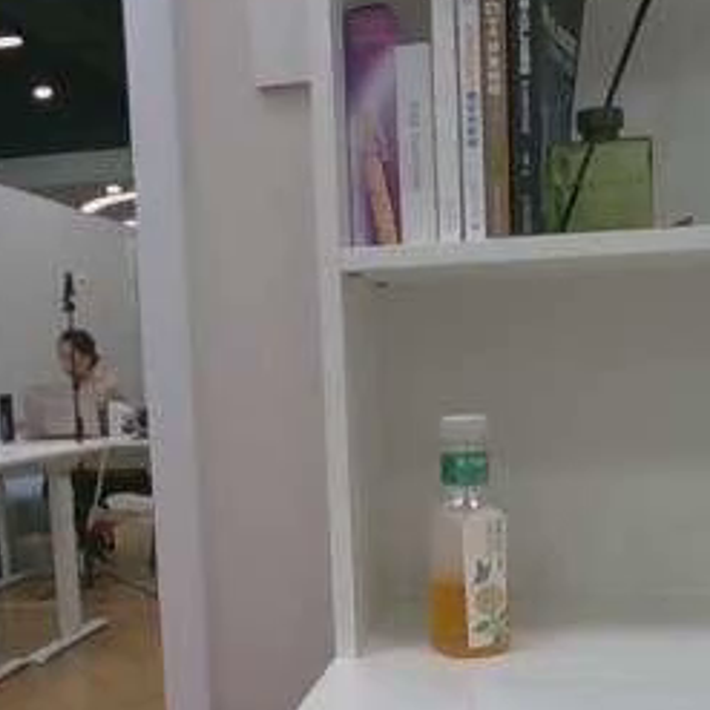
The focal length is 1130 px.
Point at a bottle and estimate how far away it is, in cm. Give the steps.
Location: (469, 524)
Edges: (468, 415), (468, 656)
Size in the image = 656 - 415 = 241 px
Actual size: about 20.1 cm
Distance from the camera = focal length * actual size / size in the image = 1130 * 20.1 / 241 = 94.2 cm
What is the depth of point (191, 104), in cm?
117.8
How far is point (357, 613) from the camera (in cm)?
97.2
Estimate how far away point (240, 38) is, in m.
1.157
